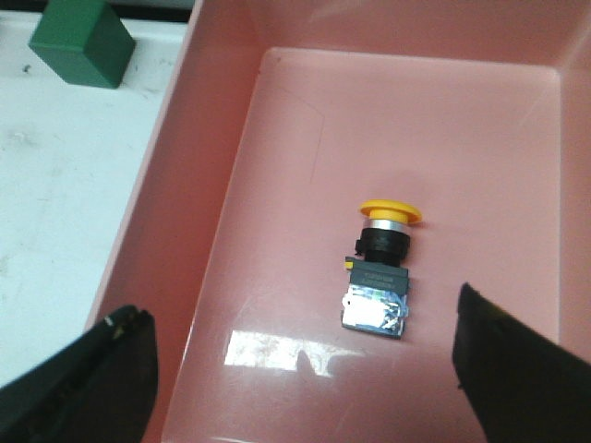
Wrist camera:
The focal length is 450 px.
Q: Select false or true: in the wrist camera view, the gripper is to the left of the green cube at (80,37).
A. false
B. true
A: A
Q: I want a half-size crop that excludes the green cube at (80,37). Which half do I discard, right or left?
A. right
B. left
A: B
